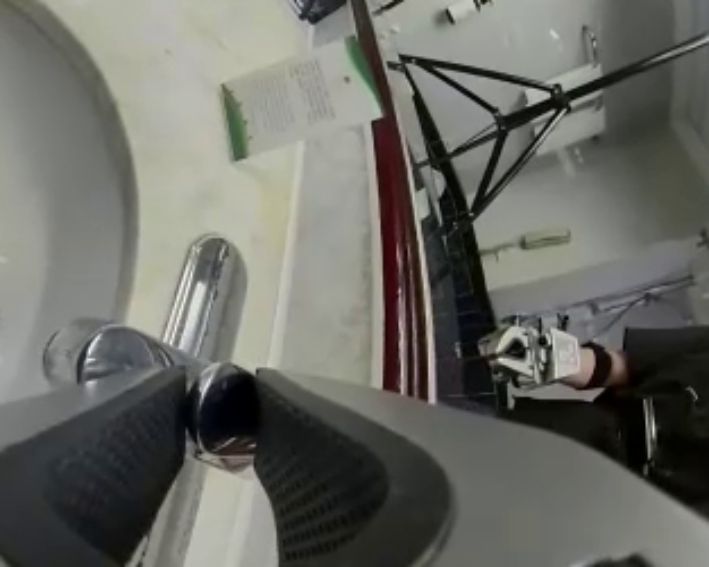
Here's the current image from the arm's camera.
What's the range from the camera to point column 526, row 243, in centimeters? Close to 168.5 centimeters.
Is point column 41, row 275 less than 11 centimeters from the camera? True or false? false
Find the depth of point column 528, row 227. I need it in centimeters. About 169.7 centimeters.
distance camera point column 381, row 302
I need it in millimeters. Around 289 millimeters.
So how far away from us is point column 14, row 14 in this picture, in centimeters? Approximately 10.5 centimeters.
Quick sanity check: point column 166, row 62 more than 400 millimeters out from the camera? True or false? false
